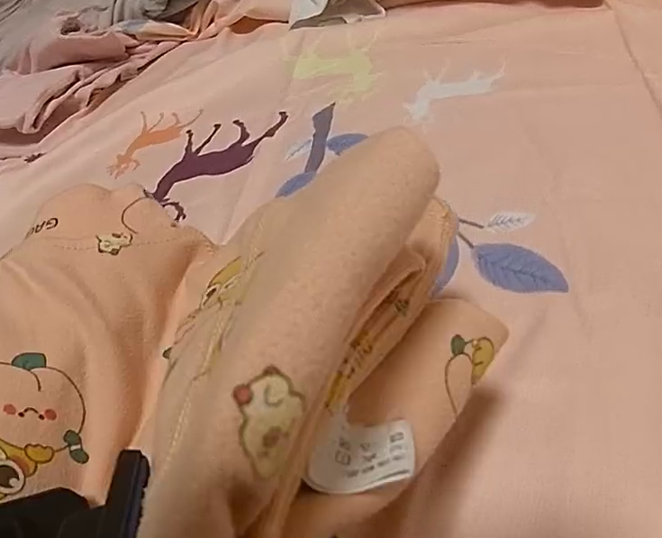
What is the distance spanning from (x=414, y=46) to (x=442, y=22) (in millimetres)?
40

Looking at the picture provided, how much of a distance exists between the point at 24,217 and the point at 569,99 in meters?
0.386

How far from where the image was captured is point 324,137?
0.328 m

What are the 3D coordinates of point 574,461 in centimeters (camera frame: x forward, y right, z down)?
(15.6, 8.0, 5.7)

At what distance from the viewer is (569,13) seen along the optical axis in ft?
1.193

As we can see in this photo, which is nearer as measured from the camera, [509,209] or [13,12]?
[509,209]

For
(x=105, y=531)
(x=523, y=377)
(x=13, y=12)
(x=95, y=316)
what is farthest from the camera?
(x=13, y=12)

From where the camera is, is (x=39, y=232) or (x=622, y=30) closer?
(x=39, y=232)

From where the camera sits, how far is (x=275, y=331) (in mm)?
79

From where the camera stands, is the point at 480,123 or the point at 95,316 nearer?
the point at 95,316

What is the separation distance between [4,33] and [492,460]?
2.788ft

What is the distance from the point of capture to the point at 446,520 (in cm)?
15.3

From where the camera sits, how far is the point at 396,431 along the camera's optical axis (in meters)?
0.105

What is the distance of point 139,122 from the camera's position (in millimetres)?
418

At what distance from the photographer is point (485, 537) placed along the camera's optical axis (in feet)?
0.481

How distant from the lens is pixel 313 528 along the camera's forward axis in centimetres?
8.7

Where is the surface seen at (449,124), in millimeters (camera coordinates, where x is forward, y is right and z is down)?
(307, 71, -82)

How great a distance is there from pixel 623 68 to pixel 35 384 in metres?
0.361

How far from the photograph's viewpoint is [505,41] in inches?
14.13

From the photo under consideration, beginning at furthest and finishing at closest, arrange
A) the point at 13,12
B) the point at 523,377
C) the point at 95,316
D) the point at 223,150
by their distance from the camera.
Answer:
the point at 13,12
the point at 223,150
the point at 523,377
the point at 95,316

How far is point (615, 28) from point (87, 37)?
1.533ft

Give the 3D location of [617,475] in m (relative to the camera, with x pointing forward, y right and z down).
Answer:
(0.149, 0.093, 0.059)

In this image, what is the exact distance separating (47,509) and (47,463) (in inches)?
0.69
